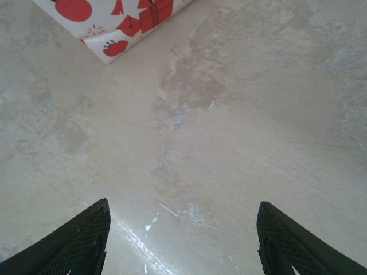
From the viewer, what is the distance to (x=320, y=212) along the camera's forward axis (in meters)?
0.210

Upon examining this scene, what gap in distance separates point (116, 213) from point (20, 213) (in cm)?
16.4

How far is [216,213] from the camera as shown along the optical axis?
23.9cm

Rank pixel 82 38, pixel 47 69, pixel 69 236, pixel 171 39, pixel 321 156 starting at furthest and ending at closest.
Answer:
pixel 47 69 → pixel 171 39 → pixel 82 38 → pixel 321 156 → pixel 69 236

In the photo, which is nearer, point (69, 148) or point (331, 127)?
point (331, 127)

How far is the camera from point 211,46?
0.926ft

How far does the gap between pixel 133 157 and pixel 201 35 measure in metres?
0.179

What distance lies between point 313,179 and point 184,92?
170mm

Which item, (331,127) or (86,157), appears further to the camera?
(86,157)

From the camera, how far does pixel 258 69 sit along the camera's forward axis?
0.257 meters

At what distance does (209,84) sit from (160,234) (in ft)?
0.602

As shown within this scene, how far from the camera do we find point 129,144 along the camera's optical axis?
0.291 m

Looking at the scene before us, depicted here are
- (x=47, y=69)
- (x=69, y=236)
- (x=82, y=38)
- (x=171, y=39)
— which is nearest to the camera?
(x=69, y=236)

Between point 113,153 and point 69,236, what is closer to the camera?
point 69,236

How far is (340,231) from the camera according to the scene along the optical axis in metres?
0.202

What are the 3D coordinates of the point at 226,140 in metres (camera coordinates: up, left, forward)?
(-0.006, -0.049, 0.252)

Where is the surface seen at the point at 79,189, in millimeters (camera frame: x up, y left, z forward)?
(-71, 137, 302)

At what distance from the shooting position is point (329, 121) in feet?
0.731

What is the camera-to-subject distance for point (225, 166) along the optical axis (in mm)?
246

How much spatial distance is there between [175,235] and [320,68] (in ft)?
0.780

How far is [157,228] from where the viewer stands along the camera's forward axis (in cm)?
25.7

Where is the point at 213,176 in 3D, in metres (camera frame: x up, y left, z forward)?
(-0.044, -0.034, 0.249)

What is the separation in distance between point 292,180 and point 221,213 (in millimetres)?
80
